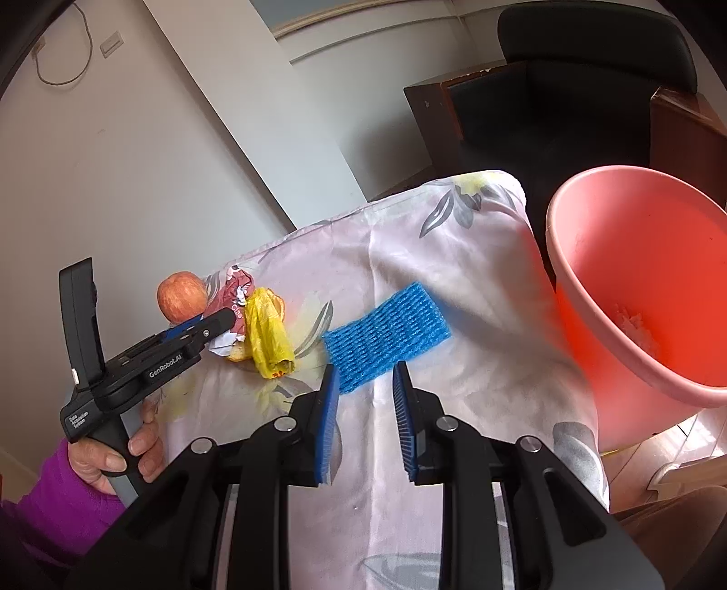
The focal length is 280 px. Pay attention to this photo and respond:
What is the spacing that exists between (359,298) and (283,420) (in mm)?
175

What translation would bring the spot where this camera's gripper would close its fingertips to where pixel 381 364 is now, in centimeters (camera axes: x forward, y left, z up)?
(5.3, -1.0, -0.7)

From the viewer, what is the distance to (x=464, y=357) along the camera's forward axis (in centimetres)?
16.9

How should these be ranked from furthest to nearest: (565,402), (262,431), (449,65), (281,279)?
(449,65)
(281,279)
(565,402)
(262,431)

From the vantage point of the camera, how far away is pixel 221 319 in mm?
216

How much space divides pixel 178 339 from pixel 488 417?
0.20 meters

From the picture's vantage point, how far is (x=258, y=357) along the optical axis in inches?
8.66

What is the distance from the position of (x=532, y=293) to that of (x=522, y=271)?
2.4 centimetres

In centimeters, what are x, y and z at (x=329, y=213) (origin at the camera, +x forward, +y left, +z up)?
(97.9, 12.9, 30.8)

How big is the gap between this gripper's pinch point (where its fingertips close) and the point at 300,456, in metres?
0.06

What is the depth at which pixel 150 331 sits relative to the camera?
39.79 inches

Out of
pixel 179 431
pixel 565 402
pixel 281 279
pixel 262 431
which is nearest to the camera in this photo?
pixel 262 431

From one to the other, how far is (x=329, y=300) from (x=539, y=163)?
589mm

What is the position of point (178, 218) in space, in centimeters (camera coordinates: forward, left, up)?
(84.2, 69.3, 29.8)

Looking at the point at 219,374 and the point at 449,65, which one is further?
the point at 449,65

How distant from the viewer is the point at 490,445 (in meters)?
0.07

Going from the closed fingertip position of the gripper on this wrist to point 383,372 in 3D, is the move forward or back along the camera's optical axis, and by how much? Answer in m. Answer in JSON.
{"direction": "forward", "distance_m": 0.054}

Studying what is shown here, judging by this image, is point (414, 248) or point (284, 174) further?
point (284, 174)

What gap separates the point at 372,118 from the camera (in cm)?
105.1

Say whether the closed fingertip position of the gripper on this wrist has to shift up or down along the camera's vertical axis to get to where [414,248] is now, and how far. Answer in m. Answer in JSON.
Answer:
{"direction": "up", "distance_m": 0.084}

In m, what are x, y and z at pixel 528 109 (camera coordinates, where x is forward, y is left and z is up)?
(0.700, -0.587, 0.679)

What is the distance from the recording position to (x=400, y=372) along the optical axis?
11.3cm

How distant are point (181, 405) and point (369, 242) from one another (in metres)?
0.28

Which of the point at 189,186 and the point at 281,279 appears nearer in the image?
the point at 281,279

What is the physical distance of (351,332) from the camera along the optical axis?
8.46 inches

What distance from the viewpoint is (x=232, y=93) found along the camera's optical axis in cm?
60.6

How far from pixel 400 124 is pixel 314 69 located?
47.7cm
